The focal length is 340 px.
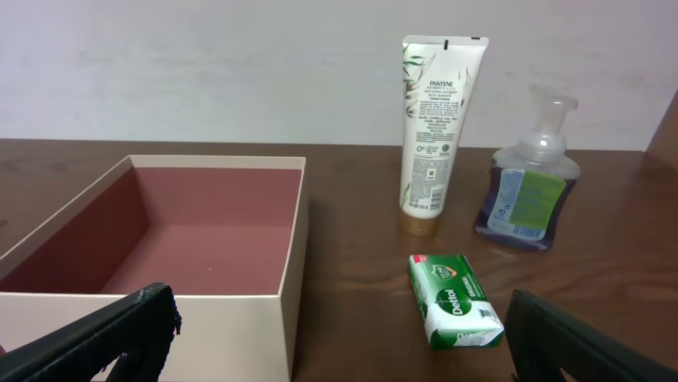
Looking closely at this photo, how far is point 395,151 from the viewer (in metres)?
0.607

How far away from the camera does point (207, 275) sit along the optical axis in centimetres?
33.8

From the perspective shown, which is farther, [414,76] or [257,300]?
[414,76]

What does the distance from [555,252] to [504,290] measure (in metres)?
0.098

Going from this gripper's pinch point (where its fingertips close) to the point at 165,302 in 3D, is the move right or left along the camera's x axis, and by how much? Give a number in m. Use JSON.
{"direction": "left", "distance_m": 0.045}

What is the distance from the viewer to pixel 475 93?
0.580m

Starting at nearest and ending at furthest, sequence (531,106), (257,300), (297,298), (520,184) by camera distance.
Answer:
1. (257,300)
2. (297,298)
3. (520,184)
4. (531,106)

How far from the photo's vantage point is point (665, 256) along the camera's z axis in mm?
373

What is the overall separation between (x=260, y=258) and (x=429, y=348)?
7.30 inches

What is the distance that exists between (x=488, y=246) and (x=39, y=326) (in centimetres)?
39.2

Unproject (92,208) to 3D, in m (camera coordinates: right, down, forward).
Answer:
(-0.219, 0.017, 0.307)

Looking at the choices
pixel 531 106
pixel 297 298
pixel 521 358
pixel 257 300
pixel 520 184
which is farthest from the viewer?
pixel 531 106

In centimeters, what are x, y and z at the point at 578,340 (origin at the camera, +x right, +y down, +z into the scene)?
(4.8, 3.0, 6.7)

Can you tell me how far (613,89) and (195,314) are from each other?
2.323 ft

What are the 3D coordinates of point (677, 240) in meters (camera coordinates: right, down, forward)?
(0.398, 0.059, 0.397)

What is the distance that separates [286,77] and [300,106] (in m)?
0.052

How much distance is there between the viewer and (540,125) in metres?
0.327

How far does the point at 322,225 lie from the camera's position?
41.1 centimetres

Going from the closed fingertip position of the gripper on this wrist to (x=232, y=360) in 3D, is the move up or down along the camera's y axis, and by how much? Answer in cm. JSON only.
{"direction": "down", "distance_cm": 7.6}

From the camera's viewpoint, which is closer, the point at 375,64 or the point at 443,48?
the point at 443,48

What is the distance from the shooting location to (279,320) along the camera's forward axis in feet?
0.669

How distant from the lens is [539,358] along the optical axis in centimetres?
8.1

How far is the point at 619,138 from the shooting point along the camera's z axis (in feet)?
2.026

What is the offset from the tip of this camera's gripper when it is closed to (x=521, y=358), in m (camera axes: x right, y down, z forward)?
(0.047, 0.008, -0.008)

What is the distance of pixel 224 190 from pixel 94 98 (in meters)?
0.394

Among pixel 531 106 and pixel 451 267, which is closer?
pixel 451 267

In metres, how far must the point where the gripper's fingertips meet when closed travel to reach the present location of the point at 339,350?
0.197
